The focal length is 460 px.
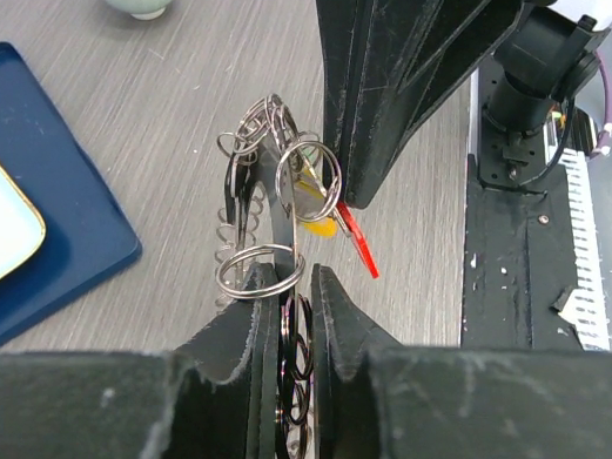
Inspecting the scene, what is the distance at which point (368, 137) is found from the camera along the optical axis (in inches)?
4.86

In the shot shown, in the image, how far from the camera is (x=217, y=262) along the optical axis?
0.424m

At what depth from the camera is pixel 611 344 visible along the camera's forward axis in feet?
1.305

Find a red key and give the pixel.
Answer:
(360, 243)

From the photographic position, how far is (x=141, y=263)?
42.4 centimetres

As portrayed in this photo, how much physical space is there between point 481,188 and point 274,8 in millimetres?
362

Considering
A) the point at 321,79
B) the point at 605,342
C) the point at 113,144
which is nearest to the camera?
the point at 605,342

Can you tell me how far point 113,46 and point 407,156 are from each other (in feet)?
1.263

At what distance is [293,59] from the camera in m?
0.560

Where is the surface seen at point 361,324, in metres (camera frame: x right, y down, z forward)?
(0.011, 0.019, 0.094)

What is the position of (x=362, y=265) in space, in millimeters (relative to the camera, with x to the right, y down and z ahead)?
(52, 34, 428)

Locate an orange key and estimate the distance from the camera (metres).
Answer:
[311,196], 0.142 metres

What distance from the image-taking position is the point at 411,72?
12.3 centimetres

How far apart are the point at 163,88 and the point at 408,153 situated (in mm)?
289

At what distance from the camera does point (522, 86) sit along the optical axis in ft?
1.486

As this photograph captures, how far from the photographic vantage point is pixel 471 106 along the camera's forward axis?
0.529m

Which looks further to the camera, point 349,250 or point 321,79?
point 321,79

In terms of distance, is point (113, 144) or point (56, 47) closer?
point (113, 144)

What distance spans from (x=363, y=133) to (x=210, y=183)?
14.29 inches
